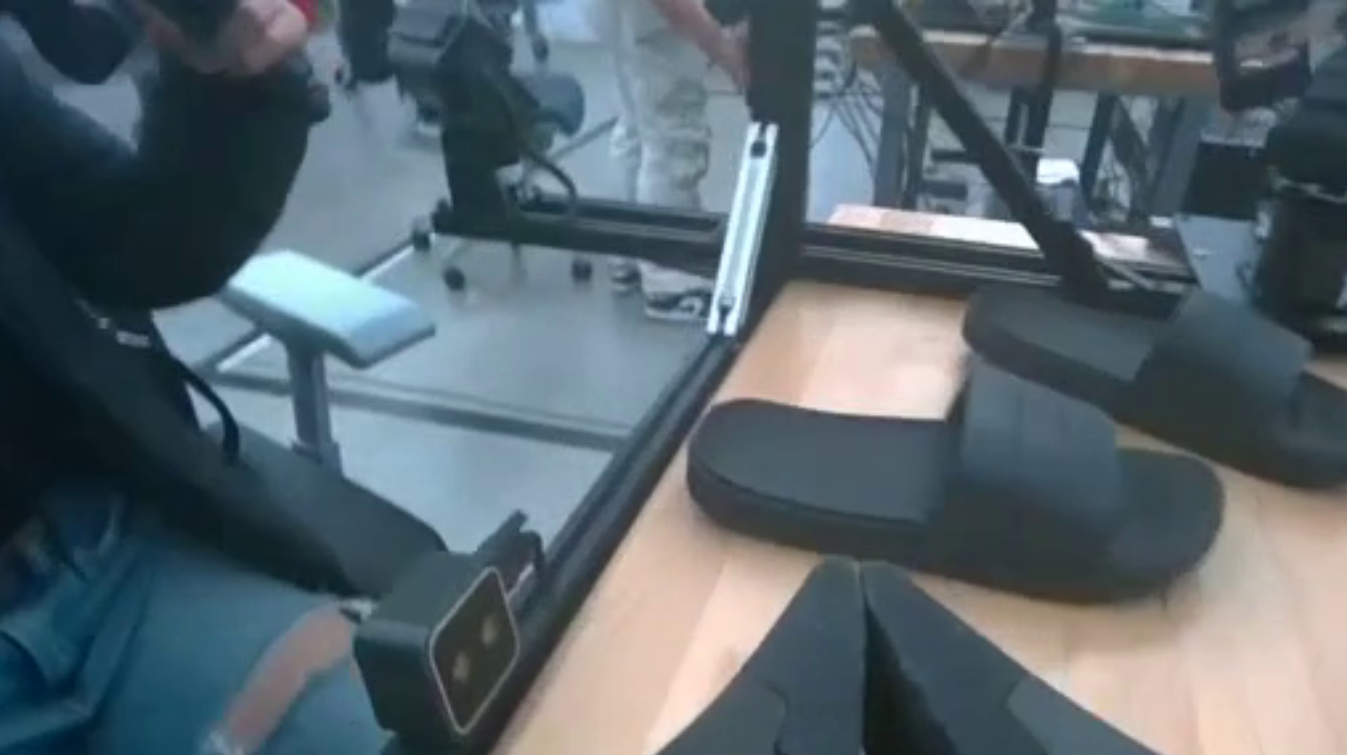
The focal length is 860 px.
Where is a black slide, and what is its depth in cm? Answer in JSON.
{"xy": [1202, 380], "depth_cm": 44.0}
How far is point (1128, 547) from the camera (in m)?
0.349
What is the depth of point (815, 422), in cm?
41.4
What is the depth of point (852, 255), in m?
0.632
